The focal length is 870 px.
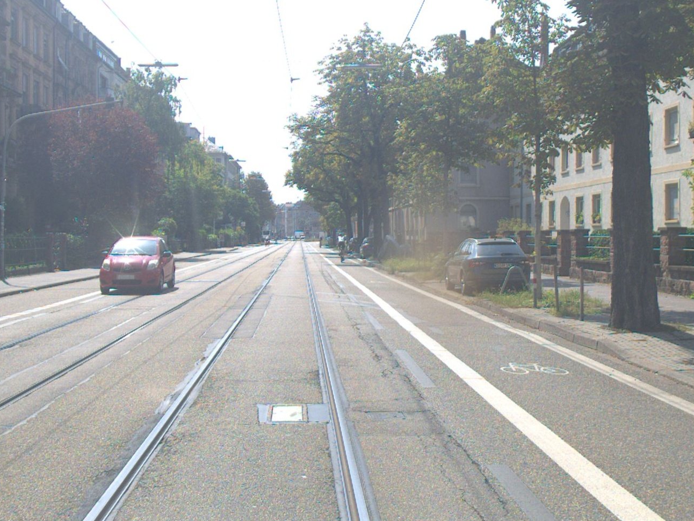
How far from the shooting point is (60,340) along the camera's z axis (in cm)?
1297

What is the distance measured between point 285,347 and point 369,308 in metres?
6.94

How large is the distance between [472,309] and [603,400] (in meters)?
11.0

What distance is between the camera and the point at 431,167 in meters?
32.9

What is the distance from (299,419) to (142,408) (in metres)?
1.46

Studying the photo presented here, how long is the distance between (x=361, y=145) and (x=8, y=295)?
104 feet

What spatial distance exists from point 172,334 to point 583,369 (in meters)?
6.37

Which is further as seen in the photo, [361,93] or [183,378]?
[361,93]

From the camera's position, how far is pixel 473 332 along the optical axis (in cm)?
1435

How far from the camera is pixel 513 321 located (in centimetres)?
1684

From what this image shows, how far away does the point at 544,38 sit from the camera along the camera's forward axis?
19.0 m

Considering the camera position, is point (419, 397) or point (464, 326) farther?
point (464, 326)

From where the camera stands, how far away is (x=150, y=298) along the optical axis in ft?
72.3

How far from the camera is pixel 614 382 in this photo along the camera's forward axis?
371 inches

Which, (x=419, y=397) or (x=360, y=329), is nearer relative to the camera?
(x=419, y=397)

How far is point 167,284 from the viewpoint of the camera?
2469 cm

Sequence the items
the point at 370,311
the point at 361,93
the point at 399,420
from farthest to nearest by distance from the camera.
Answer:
the point at 361,93
the point at 370,311
the point at 399,420

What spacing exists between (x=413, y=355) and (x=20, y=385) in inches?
192

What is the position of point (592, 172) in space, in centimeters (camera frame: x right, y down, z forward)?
(1287, -441, 4556)

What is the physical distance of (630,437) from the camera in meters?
6.74

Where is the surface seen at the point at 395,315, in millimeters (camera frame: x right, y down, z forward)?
(957, 1034, 17057)

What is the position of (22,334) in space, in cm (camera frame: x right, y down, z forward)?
(-516, 111, 1376)

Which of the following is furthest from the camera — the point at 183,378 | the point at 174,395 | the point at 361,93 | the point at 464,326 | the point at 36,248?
the point at 361,93
